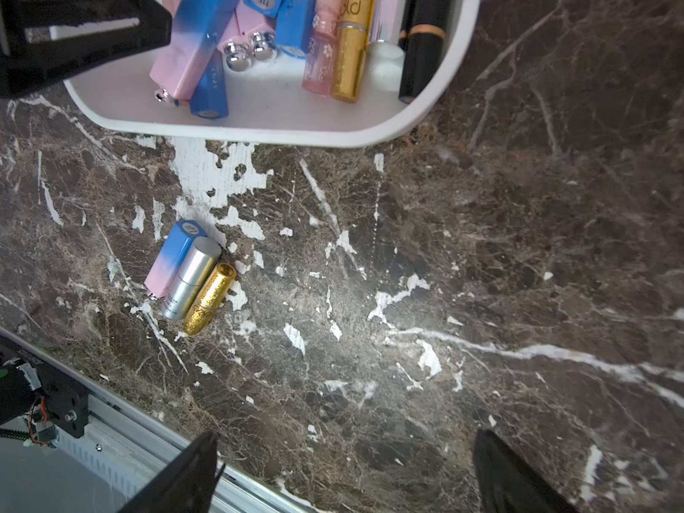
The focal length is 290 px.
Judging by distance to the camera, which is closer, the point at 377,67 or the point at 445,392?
the point at 377,67

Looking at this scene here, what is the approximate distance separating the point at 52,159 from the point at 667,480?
557 millimetres

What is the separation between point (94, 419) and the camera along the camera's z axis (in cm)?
36.4

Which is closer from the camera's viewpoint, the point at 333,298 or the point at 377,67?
the point at 377,67

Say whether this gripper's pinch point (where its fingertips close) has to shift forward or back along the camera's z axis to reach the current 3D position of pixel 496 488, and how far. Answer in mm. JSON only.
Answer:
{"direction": "back", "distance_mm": 17}

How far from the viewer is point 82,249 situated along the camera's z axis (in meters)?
0.311

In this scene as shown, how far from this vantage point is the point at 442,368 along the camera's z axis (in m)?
0.203

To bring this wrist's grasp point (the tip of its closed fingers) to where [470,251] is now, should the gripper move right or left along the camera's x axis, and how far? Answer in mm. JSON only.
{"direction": "right", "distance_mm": 81}

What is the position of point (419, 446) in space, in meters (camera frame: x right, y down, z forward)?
(0.059, 0.136, 0.220)

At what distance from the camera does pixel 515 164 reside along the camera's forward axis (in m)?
0.166

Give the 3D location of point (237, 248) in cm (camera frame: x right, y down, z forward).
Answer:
(-8.7, -0.7, 24.3)

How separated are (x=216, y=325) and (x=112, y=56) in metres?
0.196

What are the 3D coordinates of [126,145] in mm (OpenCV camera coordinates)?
(-196, -94, 263)

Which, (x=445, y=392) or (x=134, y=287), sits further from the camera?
(x=134, y=287)

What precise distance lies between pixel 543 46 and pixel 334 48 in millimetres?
115

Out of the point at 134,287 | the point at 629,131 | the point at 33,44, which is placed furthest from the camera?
the point at 134,287

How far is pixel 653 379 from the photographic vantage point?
0.534 ft

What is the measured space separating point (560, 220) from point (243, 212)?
8.55 inches

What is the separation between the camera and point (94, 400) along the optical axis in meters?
0.357

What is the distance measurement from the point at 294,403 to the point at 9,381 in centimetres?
37.4

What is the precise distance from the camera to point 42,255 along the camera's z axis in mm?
337

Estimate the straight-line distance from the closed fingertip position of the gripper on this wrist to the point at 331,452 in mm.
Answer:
188

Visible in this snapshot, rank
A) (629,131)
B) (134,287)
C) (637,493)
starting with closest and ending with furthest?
(629,131) → (637,493) → (134,287)

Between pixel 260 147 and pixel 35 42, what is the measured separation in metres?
0.118

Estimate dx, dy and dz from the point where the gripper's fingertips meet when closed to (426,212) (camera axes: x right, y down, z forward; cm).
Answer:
(5.4, -7.8, 9.2)

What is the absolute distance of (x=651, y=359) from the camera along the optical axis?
0.529 feet

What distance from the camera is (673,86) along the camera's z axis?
0.454 ft
